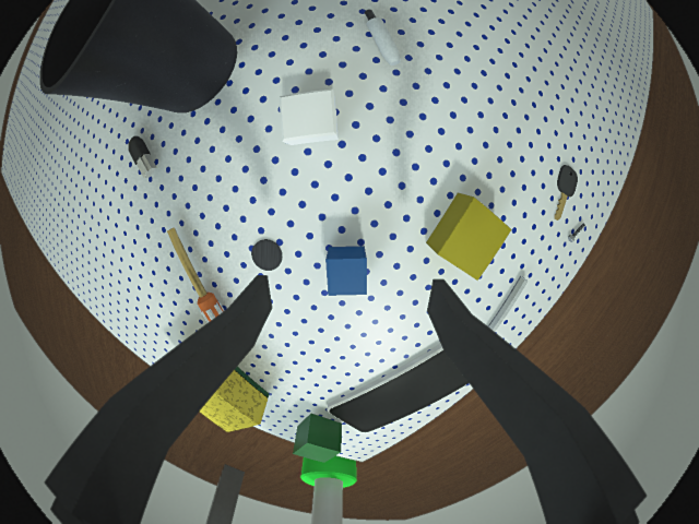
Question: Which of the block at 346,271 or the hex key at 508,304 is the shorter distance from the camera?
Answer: The block.

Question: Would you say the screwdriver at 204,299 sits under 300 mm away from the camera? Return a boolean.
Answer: True

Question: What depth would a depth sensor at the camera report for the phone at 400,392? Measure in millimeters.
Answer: Roughly 207 mm.

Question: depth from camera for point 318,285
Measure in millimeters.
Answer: Roughly 175 mm.

